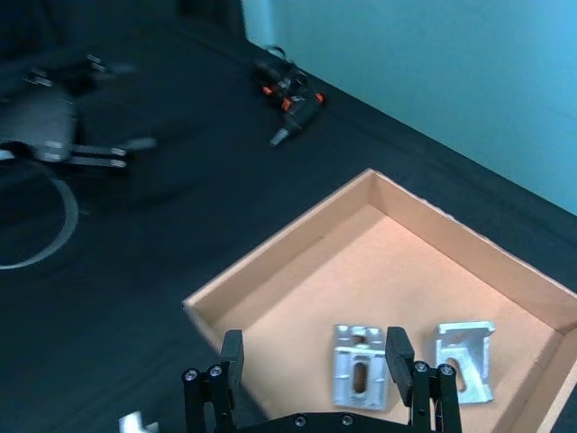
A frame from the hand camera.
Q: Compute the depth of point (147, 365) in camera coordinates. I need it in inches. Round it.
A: 10 in
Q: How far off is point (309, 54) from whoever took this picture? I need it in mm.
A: 927 mm
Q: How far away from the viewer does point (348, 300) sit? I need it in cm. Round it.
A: 28 cm
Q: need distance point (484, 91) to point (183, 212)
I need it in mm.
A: 565 mm
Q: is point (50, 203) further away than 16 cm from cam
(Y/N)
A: Y
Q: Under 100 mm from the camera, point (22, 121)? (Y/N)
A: N
